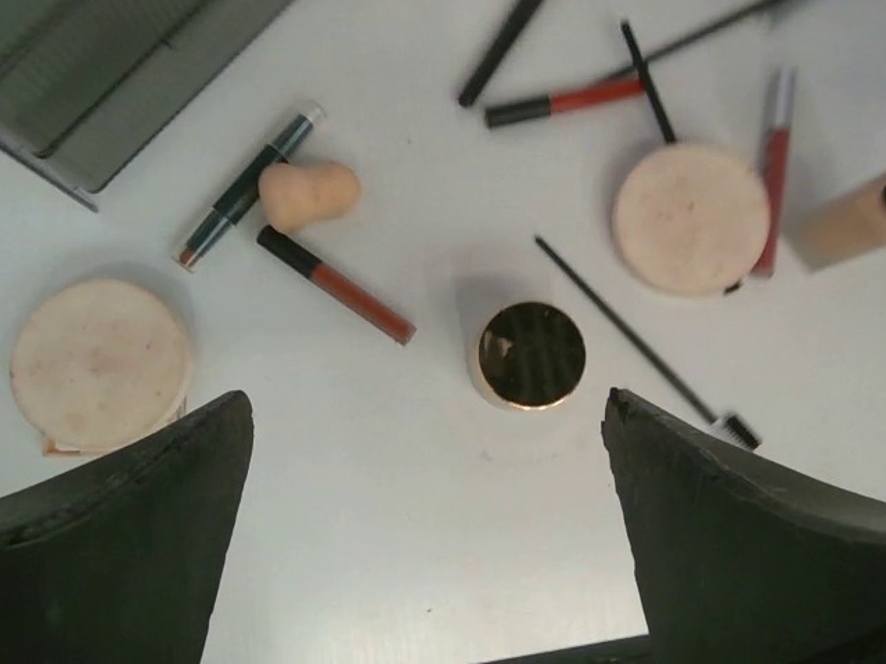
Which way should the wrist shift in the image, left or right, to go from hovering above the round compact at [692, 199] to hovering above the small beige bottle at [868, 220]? Right
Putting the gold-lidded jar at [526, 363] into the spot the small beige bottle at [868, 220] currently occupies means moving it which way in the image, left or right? Right
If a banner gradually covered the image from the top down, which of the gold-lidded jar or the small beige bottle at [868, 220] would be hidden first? The small beige bottle
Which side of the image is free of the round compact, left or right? Left
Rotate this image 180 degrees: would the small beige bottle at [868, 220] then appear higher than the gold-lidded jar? No
